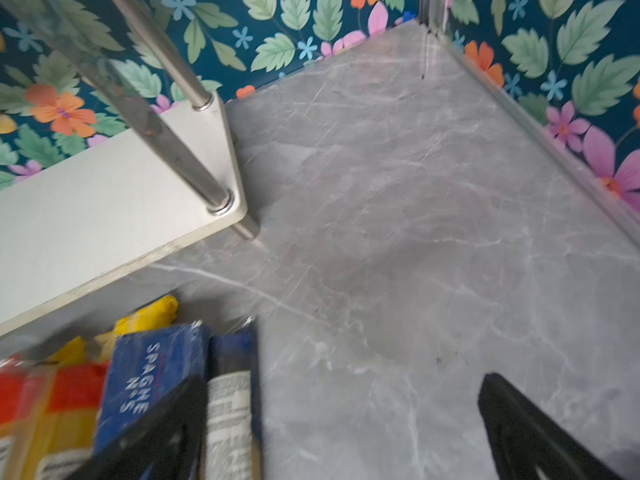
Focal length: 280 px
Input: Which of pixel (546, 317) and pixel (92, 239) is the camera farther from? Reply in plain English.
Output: Looks like pixel (92, 239).
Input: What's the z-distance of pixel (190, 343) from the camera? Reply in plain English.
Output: I'd say 25.4 cm.
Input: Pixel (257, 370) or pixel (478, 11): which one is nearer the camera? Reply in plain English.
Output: Looks like pixel (257, 370).
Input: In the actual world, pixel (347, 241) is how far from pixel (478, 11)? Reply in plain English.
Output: Just about 37.6 cm.
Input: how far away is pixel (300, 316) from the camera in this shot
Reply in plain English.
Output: Close to 29.0 cm.
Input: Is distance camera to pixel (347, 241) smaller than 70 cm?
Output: yes
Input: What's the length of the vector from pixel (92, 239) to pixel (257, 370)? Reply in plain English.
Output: Close to 22.2 cm.
